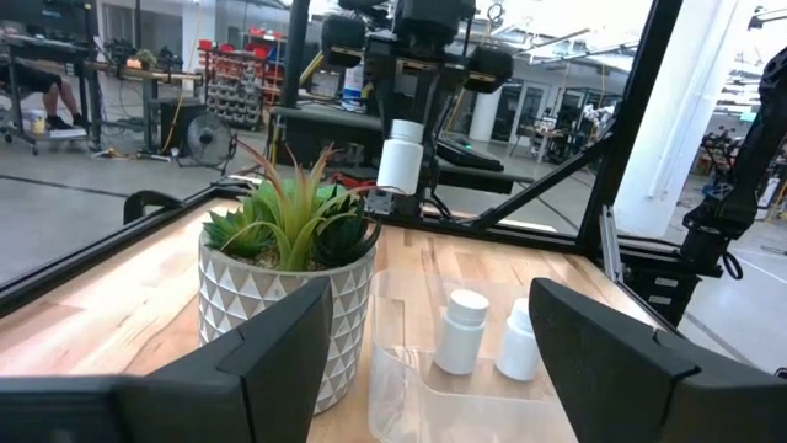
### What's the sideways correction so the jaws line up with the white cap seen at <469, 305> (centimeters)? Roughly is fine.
right by 6

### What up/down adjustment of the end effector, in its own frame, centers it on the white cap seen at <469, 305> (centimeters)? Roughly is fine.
down by 14

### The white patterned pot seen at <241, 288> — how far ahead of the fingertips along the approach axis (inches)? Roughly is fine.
5

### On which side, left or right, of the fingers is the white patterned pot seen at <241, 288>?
left

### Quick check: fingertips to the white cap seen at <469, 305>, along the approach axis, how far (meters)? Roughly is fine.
0.22

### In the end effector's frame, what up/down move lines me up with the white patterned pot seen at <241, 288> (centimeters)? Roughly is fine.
down by 7

